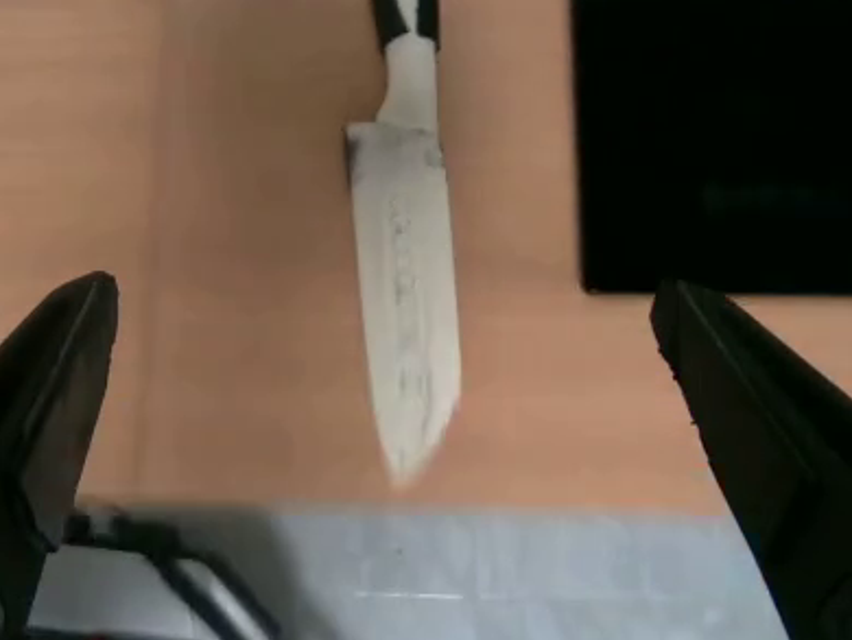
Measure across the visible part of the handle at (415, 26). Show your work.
Physical size ≈ 2.7 cm
Endpoints: (376, 26), (438, 26)
Size in the image = 438 - 376 = 62 px
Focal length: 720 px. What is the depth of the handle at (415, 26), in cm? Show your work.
Depth = focal length · physical size / size in the image = 720 · 2.7 / 62 = 31.4 cm
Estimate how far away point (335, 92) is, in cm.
32.9
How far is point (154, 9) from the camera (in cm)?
33.2
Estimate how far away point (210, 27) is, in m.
0.33
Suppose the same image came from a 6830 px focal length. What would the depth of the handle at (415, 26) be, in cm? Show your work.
Depth = focal length · physical size / size in the image = 6830 · 2.7 / 62 = 297.4 cm
